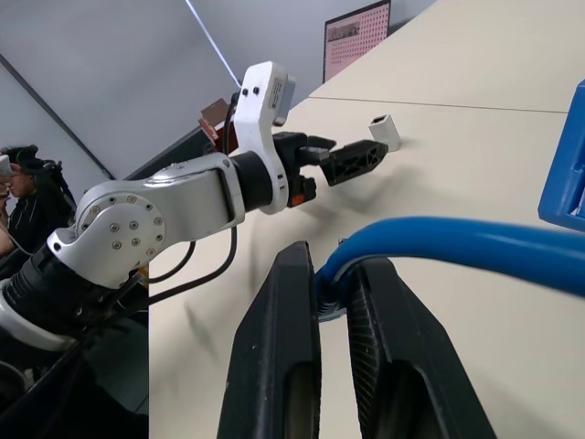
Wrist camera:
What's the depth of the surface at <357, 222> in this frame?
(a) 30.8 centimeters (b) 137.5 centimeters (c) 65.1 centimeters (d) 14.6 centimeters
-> (a)
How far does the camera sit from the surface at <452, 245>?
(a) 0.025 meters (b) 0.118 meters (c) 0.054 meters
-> (c)
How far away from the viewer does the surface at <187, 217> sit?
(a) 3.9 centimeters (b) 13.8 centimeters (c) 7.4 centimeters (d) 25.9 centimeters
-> (d)
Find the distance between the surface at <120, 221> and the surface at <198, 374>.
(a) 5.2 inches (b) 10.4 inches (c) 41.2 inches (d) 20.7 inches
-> (a)
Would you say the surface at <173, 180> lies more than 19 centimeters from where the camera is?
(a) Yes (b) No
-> (a)
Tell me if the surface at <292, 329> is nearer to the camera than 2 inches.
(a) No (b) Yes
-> (a)
